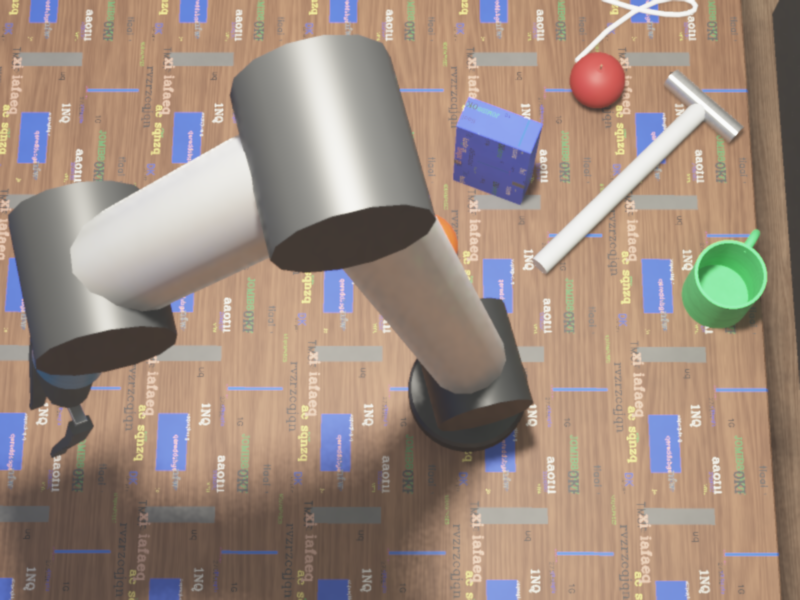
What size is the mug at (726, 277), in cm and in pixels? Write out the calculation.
Actual size ≈ 11.3 cm
Opposite edges: (694, 319), (753, 245)
Size in pixels = √((753 - 694)² + (319 - 245)²) = 95 px
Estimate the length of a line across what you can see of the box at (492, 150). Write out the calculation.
Actual size ≈ 9.4 cm
Opposite edges: (456, 137), (533, 165)
Size in pixels = √((533 - 456)² + (165 - 137)²) = 82 px
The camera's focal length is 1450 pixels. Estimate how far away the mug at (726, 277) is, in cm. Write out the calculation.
Depth = focal length · actual size / size in pixels = 1450 · 11.3 / 95 = 172.5 cm
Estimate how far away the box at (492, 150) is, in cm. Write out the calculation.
Depth = focal length · actual size / size in pixels = 1450 · 9.4 / 82 = 166.2 cm
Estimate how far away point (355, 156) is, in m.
0.868
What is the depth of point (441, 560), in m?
1.668
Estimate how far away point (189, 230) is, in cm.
96.3
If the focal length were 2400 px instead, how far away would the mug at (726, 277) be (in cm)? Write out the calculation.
Depth = focal length · actual size / size in pixels = 2400 · 11.3 / 95 = 285.5 cm
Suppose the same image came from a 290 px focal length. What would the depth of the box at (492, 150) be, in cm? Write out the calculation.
Depth = focal length · actual size / size in pixels = 290 · 9.4 / 82 = 33.2 cm
